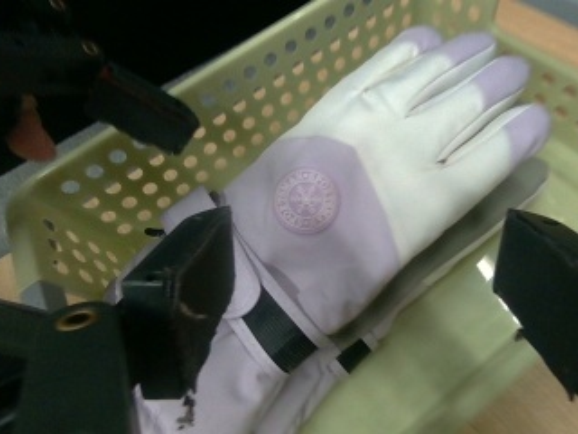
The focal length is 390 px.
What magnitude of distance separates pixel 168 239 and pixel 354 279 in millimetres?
95

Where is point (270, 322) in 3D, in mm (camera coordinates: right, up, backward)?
(-7, -42, -159)

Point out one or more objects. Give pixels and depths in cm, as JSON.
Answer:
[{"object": "pale lilac-and-white glove", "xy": [351, 217], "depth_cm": 17.1}]

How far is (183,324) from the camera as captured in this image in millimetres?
71

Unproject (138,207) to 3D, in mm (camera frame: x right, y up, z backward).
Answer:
(-94, 6, -257)

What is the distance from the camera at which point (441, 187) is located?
0.536ft

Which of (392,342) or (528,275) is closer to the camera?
(528,275)

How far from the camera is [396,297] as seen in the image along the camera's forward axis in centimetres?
19.5

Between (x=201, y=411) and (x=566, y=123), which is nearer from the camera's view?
(x=201, y=411)

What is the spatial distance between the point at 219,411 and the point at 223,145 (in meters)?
0.16

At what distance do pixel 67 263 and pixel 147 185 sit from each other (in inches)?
2.63

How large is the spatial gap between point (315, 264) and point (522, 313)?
94 millimetres

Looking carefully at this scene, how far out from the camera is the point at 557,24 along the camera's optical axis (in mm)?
277

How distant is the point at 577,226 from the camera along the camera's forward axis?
20.3cm

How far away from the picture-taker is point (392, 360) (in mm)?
198

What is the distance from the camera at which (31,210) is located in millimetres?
213

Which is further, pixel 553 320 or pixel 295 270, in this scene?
pixel 295 270

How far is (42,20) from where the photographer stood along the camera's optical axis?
0.506 ft
